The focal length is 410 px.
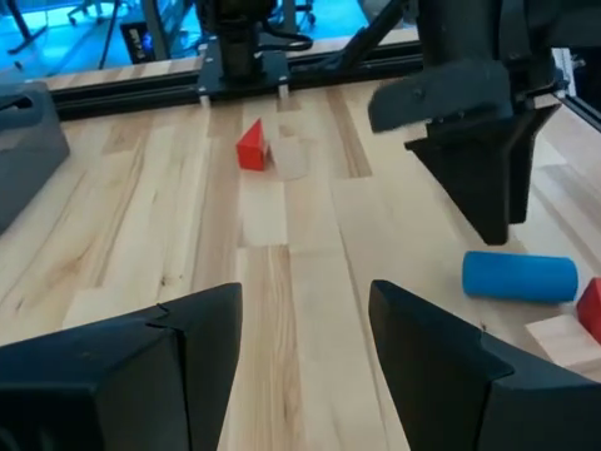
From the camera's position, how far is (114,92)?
57.8 cm

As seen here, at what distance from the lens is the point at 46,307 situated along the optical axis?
1.000 ft

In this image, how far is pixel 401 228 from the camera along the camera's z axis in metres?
0.347

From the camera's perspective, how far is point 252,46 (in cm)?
52.6

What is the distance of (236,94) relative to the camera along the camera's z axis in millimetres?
544

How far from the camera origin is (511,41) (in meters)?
0.217

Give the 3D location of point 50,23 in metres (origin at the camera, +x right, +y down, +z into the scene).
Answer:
(-2.562, -2.078, 3.948)

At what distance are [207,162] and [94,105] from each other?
0.776 ft

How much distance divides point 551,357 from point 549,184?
185 millimetres

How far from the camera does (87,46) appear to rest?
3.456m

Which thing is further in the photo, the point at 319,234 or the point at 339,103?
the point at 339,103

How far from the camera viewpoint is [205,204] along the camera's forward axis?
389mm

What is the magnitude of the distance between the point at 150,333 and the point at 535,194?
0.387m

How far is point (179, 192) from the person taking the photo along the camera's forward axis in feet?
1.333

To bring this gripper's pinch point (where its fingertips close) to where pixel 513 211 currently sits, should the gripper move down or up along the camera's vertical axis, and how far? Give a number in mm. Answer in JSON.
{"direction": "up", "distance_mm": 30}

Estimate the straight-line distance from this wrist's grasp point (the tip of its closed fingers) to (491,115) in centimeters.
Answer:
13.2

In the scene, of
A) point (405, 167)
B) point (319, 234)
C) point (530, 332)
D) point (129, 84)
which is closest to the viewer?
point (530, 332)

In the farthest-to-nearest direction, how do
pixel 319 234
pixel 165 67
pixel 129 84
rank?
pixel 165 67
pixel 129 84
pixel 319 234

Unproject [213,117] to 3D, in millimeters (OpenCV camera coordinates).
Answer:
(-115, -142, 525)

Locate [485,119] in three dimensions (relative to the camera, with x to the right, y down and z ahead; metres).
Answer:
(0.083, -0.048, 0.189)

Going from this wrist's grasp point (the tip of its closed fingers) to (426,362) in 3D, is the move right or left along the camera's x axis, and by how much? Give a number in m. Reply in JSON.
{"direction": "right", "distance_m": 0.022}

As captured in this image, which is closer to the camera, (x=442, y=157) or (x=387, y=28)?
(x=442, y=157)

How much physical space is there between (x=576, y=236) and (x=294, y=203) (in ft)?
0.744

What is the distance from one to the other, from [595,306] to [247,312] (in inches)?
8.66

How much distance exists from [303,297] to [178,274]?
10.5 centimetres

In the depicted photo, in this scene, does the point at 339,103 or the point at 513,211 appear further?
the point at 339,103

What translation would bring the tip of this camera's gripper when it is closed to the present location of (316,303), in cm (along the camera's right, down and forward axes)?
(1.0, 3.6, 18.6)
